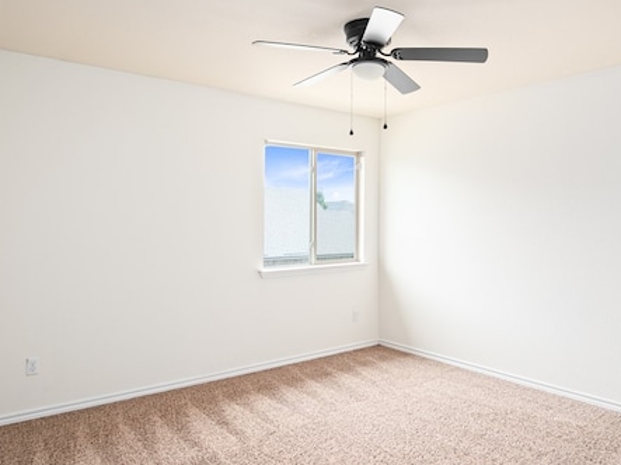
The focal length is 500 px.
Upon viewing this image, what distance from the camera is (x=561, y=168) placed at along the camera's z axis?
3.63m

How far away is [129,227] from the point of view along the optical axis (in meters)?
3.78

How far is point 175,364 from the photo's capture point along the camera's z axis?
157 inches

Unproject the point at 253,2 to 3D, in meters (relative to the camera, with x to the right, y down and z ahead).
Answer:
(-0.28, -1.13, 2.44)

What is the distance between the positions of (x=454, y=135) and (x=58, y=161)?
3.17m

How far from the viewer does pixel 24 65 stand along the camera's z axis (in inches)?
132

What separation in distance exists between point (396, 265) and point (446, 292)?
0.68 m

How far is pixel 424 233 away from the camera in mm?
4775

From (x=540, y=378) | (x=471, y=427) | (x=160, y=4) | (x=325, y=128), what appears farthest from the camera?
(x=325, y=128)

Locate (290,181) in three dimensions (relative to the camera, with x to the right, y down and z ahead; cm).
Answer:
(-18, -49, 474)

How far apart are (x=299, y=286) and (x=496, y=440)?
224 cm

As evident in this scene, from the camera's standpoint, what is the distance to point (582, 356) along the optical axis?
140 inches

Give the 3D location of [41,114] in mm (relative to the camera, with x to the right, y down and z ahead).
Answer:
(-1765, -784, 3411)

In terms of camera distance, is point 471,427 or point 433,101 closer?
point 471,427

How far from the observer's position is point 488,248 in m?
4.17

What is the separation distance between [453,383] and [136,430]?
92.9 inches

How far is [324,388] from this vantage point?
391 cm

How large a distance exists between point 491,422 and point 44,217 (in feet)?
10.6

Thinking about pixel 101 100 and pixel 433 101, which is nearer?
pixel 101 100

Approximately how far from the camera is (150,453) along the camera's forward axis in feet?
9.49

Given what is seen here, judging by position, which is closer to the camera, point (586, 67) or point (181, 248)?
point (586, 67)

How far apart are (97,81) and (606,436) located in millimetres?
4073

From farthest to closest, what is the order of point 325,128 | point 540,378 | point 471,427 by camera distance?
point 325,128 > point 540,378 > point 471,427
